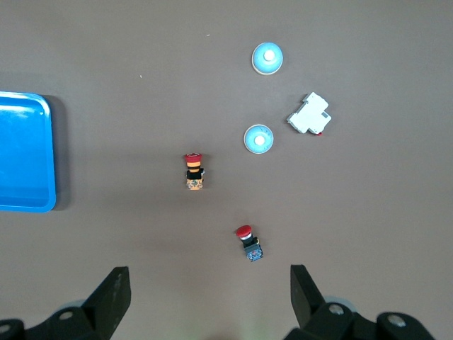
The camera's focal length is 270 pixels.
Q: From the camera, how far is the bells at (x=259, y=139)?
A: about 573 millimetres
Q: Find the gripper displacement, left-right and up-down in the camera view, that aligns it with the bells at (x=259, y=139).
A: right by 80 millimetres, up by 78 millimetres
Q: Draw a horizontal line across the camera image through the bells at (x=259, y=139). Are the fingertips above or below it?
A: below
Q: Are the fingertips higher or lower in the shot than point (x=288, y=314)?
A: higher
